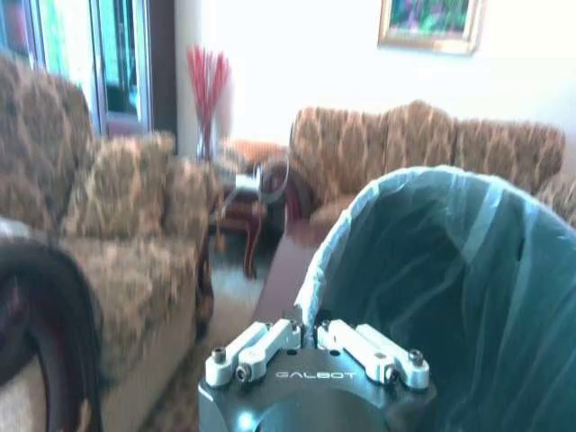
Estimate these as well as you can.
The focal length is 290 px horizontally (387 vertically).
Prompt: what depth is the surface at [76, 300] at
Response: Close to 0.691 m.

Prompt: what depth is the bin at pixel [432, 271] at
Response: Close to 0.248 m.

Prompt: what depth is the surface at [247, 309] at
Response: Close to 1.773 m.

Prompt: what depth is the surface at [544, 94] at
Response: Close to 2.410 m.

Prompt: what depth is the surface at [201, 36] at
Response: Close to 2.670 m.

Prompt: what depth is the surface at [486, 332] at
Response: Close to 0.237 m.

